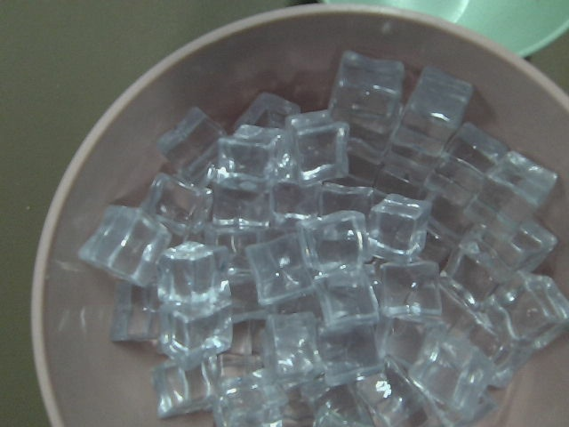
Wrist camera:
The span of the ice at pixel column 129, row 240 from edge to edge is 27 mm.
